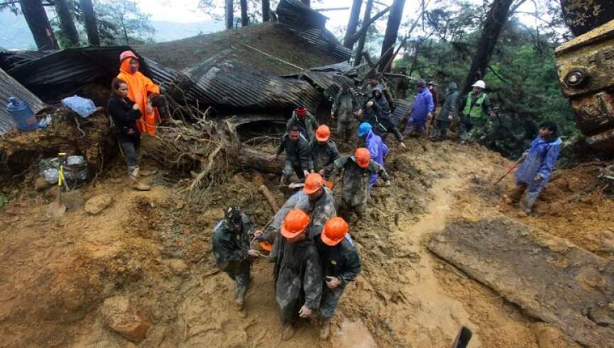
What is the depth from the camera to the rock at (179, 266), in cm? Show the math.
Edge pixels: (168, 266), (188, 266)
True size parallel to the image plane ~ 27.8 cm
Size in pixels = 188 - 168 = 20 px
Focal length ~ 290 px
Depth = focal length * true size / size in pixels = 290 * 27.8 / 20 = 403.1 cm
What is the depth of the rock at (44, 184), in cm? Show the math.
Edge pixels: (34, 185), (52, 185)
True size parallel to the image plane ~ 26.1 cm
Size in pixels = 52 - 34 = 18 px
Depth = focal length * true size / size in pixels = 290 * 26.1 / 18 = 420.5 cm
